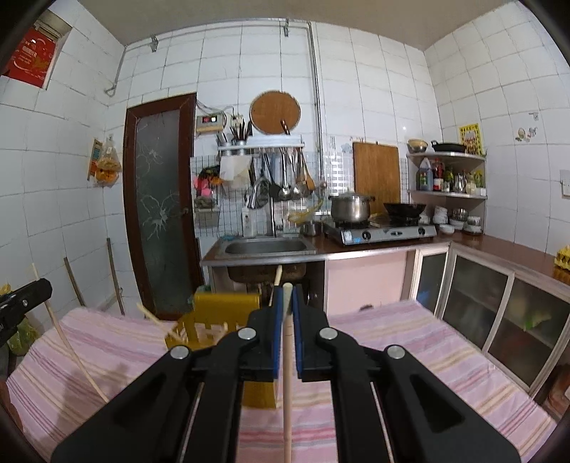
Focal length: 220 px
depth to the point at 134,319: 0.46 meters
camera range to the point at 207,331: 0.32 meters
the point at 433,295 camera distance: 1.24 meters
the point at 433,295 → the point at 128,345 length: 1.66 meters
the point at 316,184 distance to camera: 1.53 meters
